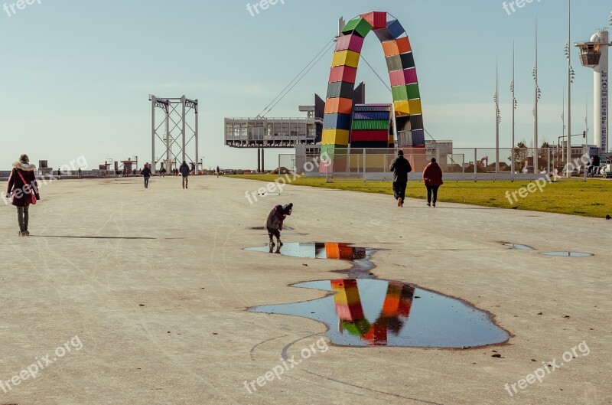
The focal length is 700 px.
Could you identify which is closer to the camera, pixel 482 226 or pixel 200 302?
pixel 200 302

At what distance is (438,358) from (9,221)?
16425mm

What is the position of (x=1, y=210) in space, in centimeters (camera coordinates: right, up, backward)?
(-1031, -28, -2361)

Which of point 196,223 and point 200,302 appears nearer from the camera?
point 200,302

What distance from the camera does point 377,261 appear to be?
452 inches

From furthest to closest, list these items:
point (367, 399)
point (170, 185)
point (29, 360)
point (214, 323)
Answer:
point (170, 185) → point (214, 323) → point (29, 360) → point (367, 399)

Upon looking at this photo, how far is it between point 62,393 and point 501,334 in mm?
3901

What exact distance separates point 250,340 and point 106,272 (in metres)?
4.72

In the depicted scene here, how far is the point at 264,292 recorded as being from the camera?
8.70m

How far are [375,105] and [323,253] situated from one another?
59305 millimetres

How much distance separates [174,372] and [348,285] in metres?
4.36

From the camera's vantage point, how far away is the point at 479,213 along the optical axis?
21266mm

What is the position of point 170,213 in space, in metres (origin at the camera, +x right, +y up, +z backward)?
(-4.14, -0.35, -21.28)

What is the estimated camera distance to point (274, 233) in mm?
12836

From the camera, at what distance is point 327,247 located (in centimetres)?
1340

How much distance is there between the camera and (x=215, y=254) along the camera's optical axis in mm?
12258

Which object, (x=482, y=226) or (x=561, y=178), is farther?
(x=561, y=178)

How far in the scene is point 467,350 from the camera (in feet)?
19.5

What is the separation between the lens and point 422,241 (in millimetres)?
14227

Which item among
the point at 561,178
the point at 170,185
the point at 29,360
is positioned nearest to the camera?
the point at 29,360

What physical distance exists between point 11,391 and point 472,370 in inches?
132

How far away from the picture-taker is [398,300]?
8188 millimetres

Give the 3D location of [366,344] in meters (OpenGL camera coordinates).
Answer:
(0.53, -1.24, -6.13)
